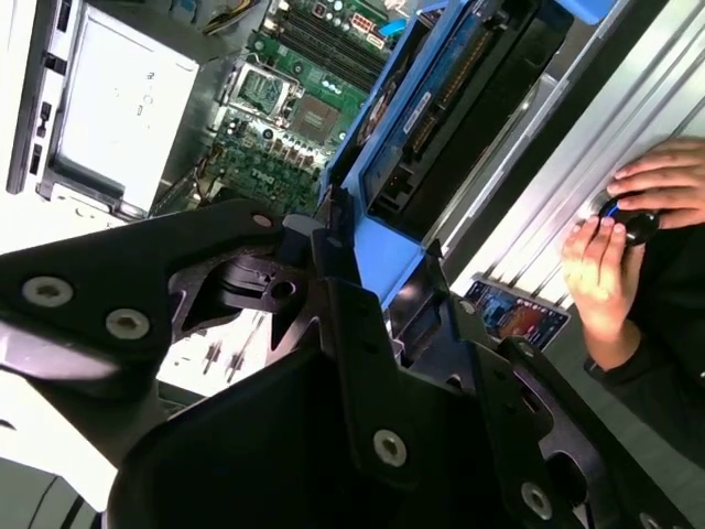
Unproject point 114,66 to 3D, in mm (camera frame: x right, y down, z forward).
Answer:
(-168, -138, 305)

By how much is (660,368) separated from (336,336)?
0.676 meters

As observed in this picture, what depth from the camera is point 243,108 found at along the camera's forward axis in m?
0.451

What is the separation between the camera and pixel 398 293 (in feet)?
0.493

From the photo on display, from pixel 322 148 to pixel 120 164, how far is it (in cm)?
20.8

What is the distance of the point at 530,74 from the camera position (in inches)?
5.14

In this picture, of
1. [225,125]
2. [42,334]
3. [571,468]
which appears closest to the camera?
[42,334]

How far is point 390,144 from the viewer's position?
0.155 m

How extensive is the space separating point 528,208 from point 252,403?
1.752ft

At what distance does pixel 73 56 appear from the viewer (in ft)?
0.984

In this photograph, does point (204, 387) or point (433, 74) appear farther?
point (204, 387)

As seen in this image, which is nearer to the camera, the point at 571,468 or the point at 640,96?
the point at 571,468

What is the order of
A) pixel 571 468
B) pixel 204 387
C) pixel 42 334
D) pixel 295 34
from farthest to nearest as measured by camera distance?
1. pixel 204 387
2. pixel 295 34
3. pixel 571 468
4. pixel 42 334

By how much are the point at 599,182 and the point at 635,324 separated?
0.774 ft

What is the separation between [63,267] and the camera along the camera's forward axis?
69 millimetres

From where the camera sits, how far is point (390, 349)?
8.6 centimetres

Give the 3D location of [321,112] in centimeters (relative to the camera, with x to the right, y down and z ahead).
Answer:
(-3.1, -15.7, 45.7)

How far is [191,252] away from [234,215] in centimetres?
2.1

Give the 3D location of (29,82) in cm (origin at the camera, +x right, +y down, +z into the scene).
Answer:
(-22.3, -12.5, 29.9)

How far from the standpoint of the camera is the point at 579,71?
0.996 ft

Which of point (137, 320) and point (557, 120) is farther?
point (557, 120)

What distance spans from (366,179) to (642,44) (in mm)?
460

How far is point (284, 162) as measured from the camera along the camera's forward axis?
48.3 centimetres
